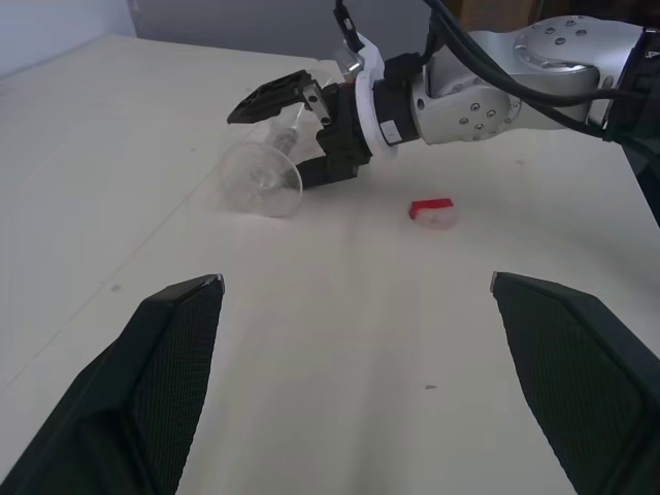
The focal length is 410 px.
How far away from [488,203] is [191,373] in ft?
1.080

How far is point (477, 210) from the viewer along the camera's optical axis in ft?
1.140

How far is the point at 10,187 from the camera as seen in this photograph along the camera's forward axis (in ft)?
1.193

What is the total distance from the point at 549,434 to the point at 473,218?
281mm

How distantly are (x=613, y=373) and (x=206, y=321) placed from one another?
0.253ft

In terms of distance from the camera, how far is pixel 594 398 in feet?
0.216

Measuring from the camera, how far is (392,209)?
0.346 meters

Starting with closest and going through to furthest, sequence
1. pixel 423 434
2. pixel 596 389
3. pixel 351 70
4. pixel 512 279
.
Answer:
pixel 596 389, pixel 512 279, pixel 423 434, pixel 351 70

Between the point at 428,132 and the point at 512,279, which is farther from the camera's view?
the point at 428,132

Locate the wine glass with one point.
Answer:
(270, 175)

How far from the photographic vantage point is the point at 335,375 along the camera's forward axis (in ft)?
0.761

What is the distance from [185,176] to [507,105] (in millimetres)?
277

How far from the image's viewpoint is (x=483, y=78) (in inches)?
9.12

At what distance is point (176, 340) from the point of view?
0.241ft

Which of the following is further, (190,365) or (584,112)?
(584,112)

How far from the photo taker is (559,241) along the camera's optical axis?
0.323 meters

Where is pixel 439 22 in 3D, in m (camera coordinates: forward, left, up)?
(0.228, -0.062, 0.129)

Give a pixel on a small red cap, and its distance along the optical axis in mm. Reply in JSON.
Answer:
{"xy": [431, 211], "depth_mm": 344}

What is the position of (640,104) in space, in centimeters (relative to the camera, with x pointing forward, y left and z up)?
(22.3, -17.3, 8.0)
